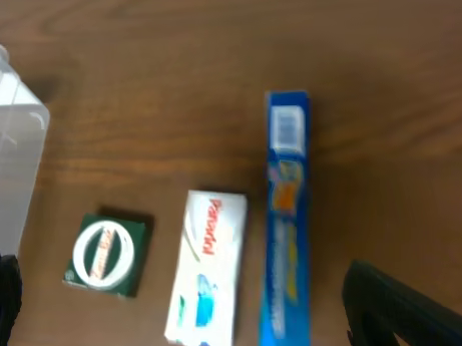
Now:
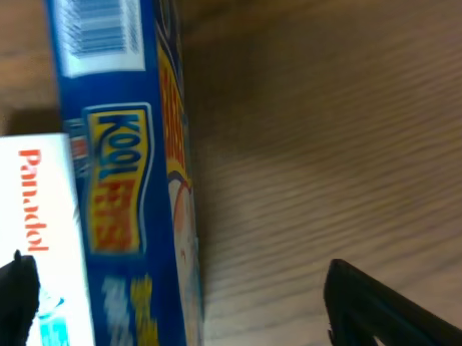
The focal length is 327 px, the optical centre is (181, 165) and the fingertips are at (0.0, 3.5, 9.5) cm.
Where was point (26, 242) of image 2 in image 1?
[202, 247]
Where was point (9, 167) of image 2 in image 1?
[202, 206]
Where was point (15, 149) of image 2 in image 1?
[208, 198]
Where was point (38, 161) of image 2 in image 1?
[219, 206]
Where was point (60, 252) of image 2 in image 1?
[221, 257]
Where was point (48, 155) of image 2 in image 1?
[226, 204]
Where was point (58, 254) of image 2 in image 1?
[219, 258]
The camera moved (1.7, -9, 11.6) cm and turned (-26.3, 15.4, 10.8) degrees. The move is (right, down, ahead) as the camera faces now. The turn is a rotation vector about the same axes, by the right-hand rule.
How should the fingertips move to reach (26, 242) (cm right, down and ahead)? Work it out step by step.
Same point in image 1: (202, 247)
Lens distortion: small
Without the rotation = (202, 247) rotated by (26.3, -15.4, -10.8) degrees = (113, 97)
Disparity in y = 97 − 242 = -145 px
Pixels from centre = 97 − 165 = -68 px
Depth = (focal length × move down − pixels from centre × move ahead) / disparity = (327 × (-9) − (-68) × 11.6) / (-145) = (-2943 − (-788.8)) / (-145) = -2154.2 / (-145) = 14.9 cm
Right of the camera = (x − centre x) × depth / focal length = (26 − 181) × 14.9 / 327 = -7.1 cm
Down from the camera = (y − centre y) × depth / focal length = (242 − 165) × 14.9 / 327 = 3.5 cm
From the fingertips = (right, down, depth) − fingertips = (-7.1, 3.5, 14.9) − (0.0, 3.5, 9.5) = (-7.1, 0.0, 5.4) cm
Between the fingers? no
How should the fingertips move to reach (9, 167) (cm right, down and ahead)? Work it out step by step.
Same point in image 1: (202, 206)
Lens distortion: small
Without the rotation = (202, 206) rotated by (26.3, -15.4, -10.8) degrees = (104, 55)
Disparity in y = 55 − 167 = -112 px
Pixels from centre = 55 − 165 = -110 px
Depth = (focal length × move down − pixels from centre × move ahead) / disparity = (327 × (-9) − (-110) × 11.6) / (-112) = (-2943 − (-1276)) / (-112) = -1667 / (-112) = 14.9 cm
Right of the camera = (x − centre x) × depth / focal length = (9 − 181) × 14.9 / 327 = -7.8 cm
Down from the camera = (y − centre y) × depth / focal length = (167 − 165) × 14.9 / 327 = 0.1 cm
From the fingertips = (right, down, depth) − fingertips = (-7.8, 0.1, 14.9) − (0.0, 3.5, 9.5) = (-7.8, -3.4, 5.4) cm
Between the fingers? no
